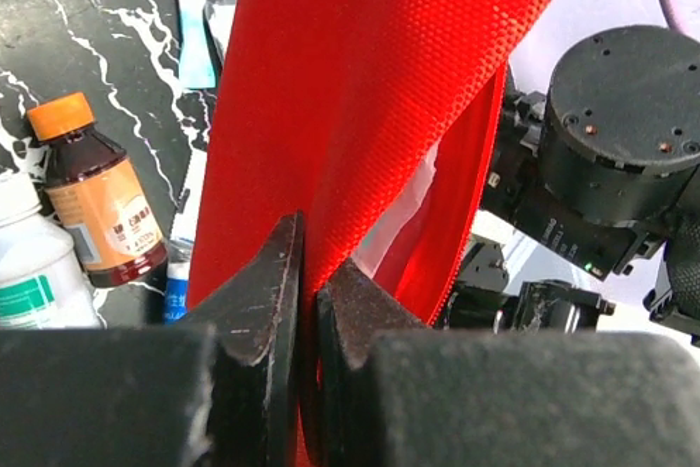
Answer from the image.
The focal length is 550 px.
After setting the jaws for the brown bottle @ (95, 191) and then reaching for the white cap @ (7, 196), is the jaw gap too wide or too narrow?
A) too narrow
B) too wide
B)
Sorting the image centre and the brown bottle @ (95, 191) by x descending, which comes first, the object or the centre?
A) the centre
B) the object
A)
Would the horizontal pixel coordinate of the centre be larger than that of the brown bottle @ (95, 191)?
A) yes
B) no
A)
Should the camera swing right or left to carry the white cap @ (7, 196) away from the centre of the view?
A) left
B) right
B)
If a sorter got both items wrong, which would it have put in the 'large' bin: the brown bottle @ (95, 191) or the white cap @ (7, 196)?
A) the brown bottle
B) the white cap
B)
